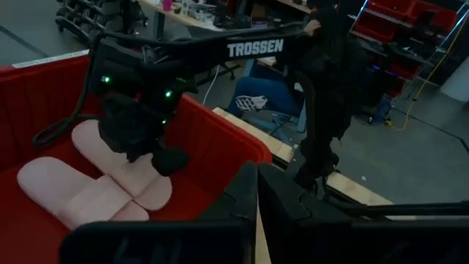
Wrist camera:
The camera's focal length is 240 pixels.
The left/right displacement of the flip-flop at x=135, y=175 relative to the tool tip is 21.9cm to the left.
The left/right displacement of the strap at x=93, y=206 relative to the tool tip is 26.2cm to the left.
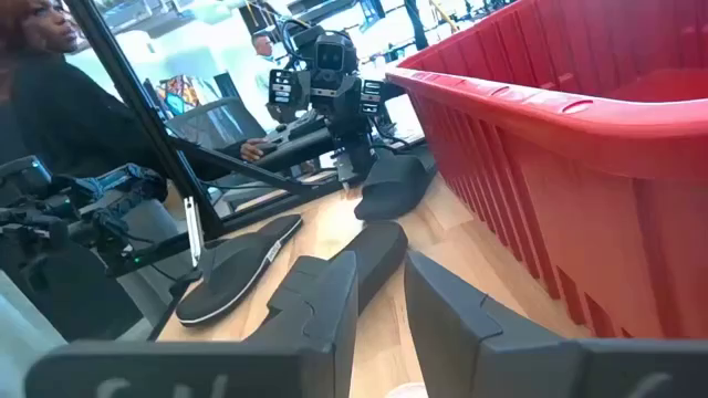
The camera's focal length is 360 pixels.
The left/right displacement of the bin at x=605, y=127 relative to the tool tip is 7.3cm to the right.
